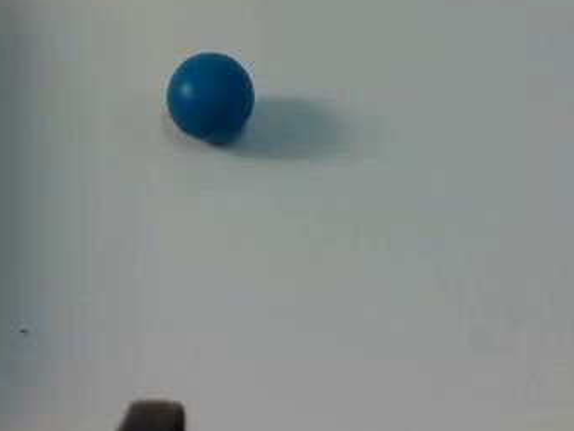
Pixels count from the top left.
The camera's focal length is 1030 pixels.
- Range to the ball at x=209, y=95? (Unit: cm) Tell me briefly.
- Roughly 46.5 centimetres.
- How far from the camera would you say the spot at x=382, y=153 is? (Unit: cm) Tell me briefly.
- 49.5 centimetres or so.
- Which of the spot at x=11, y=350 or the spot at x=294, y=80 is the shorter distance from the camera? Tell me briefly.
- Looks like the spot at x=11, y=350.
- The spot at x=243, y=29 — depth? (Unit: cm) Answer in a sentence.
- That's 54.4 centimetres.
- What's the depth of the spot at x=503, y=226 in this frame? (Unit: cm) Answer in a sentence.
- Its depth is about 47.2 centimetres.
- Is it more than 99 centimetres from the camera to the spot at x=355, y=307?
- No.
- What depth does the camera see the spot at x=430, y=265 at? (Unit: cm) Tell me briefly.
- 45.6 centimetres or so.
